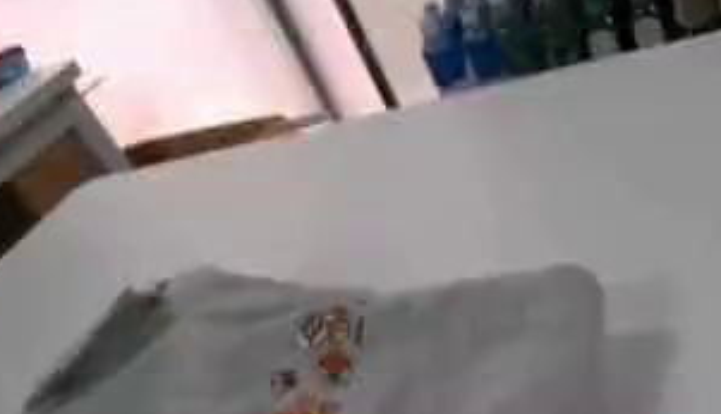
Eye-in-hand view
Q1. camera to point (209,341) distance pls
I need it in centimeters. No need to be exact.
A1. I'd estimate 39 centimeters.

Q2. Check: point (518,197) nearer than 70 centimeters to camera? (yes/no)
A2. Yes

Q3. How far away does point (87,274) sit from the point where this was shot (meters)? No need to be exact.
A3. Approximately 0.57 meters.

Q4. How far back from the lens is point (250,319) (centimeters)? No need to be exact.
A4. Estimated at 39 centimeters.

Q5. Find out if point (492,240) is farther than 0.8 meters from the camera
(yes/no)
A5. No

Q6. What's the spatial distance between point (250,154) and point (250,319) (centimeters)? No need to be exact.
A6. It comes to 25 centimeters.

